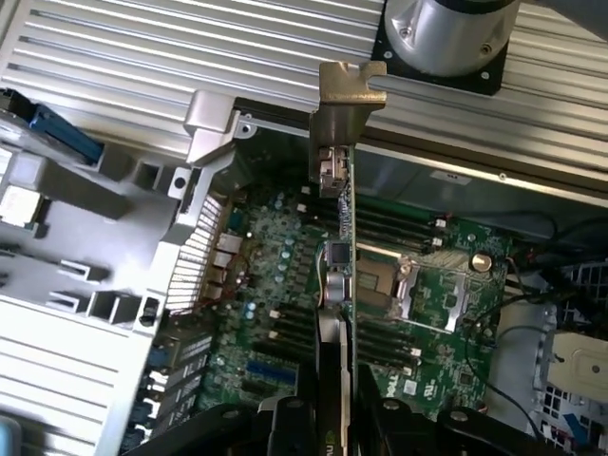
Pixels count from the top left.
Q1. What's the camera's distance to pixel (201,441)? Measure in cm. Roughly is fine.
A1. The camera is 9 cm from pixel (201,441).

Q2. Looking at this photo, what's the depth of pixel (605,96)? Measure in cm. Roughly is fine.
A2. It's about 44 cm away.

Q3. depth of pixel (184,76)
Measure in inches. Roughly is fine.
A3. Around 19 in.

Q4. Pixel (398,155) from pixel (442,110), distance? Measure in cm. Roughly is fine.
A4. I'd say 23 cm.

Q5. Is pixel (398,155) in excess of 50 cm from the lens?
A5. nope

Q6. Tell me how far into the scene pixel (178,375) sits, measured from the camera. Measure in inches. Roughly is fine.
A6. 12 in, roughly.

